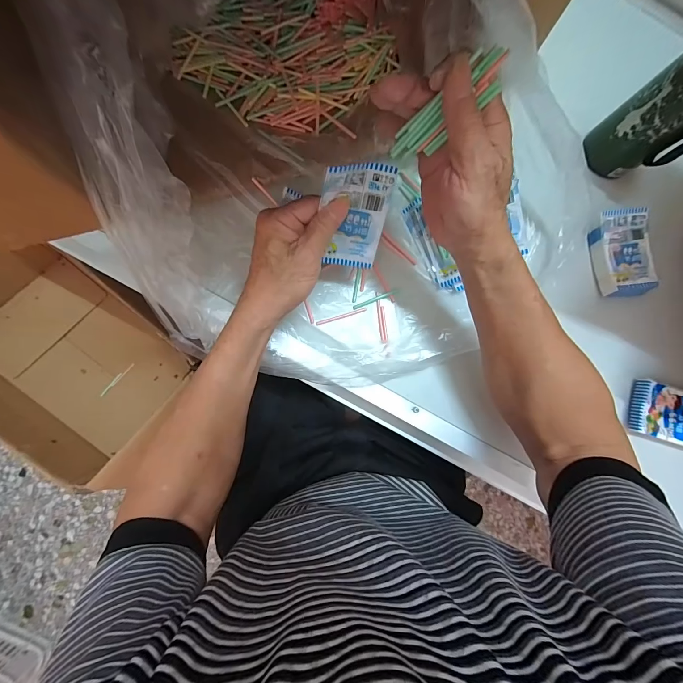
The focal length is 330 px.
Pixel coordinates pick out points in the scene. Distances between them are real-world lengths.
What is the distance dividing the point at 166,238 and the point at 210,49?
0.24 meters

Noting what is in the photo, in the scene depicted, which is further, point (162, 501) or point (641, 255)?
point (641, 255)

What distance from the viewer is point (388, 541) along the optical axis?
264mm

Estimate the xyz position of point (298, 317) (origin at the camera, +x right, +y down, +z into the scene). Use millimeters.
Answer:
(-51, -28, 386)

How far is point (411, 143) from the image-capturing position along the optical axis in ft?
0.84

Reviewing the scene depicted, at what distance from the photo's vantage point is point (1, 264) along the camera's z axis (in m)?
0.62

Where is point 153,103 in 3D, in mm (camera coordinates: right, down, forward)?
(-172, -217, 298)

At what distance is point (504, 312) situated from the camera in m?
0.29

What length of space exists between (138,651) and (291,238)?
29.4cm

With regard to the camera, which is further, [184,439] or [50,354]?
[50,354]

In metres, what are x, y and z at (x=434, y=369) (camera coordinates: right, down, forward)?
(0.114, 0.034, 0.399)

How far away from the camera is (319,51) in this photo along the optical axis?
1.276 ft

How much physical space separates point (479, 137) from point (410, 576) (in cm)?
31.4

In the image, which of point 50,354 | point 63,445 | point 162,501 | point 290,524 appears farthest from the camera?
point 50,354

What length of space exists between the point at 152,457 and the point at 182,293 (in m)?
0.17

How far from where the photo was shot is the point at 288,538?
11.71 inches

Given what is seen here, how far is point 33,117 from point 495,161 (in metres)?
0.34

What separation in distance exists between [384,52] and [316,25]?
90 mm

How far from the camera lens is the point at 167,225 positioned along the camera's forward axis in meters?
0.32

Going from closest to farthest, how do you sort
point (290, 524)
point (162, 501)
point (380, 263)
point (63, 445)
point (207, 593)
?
point (207, 593) → point (162, 501) → point (290, 524) → point (380, 263) → point (63, 445)

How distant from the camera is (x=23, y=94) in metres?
0.23

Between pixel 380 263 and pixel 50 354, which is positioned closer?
pixel 380 263

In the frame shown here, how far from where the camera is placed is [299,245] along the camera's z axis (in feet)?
0.96
